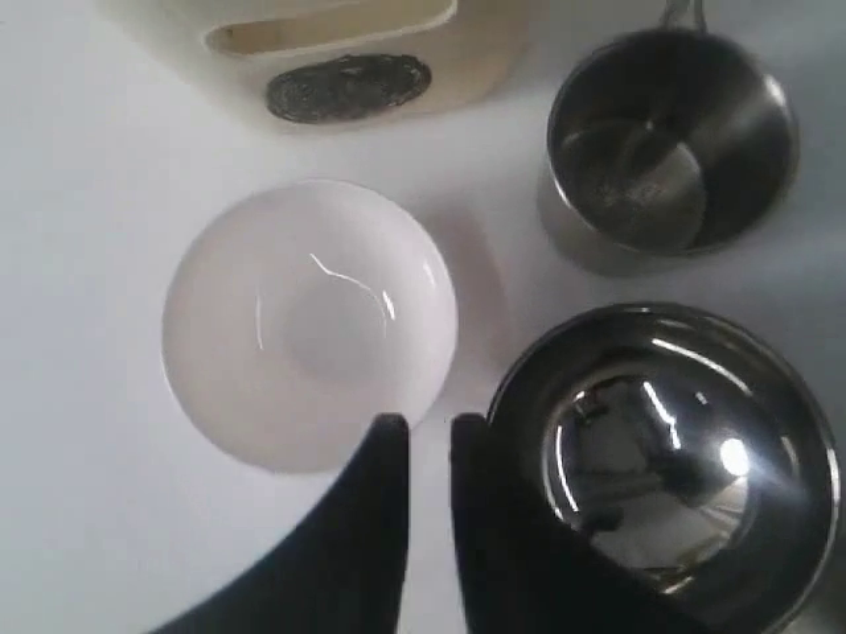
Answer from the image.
To reach the small white saucer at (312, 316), the hand has to go left.
To be level with the small white saucer, the gripper must still advance 18 cm.
